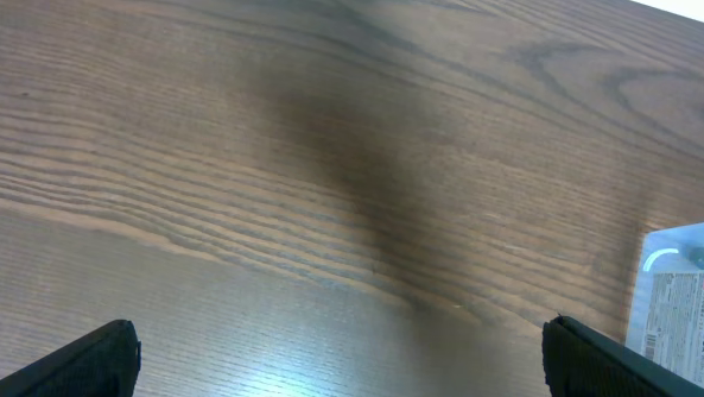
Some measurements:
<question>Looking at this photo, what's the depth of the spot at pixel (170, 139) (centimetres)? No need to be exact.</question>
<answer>32 cm</answer>
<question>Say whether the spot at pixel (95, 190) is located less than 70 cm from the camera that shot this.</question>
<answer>yes</answer>
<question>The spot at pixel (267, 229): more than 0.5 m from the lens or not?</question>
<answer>no</answer>
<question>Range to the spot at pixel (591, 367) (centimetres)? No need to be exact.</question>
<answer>7 cm</answer>
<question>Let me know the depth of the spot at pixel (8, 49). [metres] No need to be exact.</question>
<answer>0.32 m</answer>
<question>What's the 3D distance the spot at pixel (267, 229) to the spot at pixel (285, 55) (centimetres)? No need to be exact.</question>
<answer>16 cm</answer>
